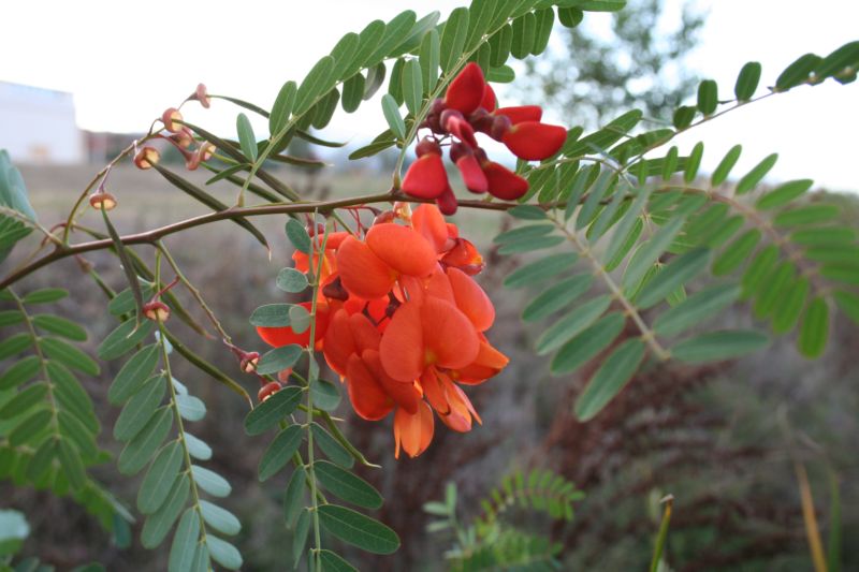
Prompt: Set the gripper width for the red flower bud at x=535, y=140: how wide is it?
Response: 10 millimetres

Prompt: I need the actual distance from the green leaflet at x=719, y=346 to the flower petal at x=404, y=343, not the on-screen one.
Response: 90 millimetres

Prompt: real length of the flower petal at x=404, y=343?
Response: 21 millimetres

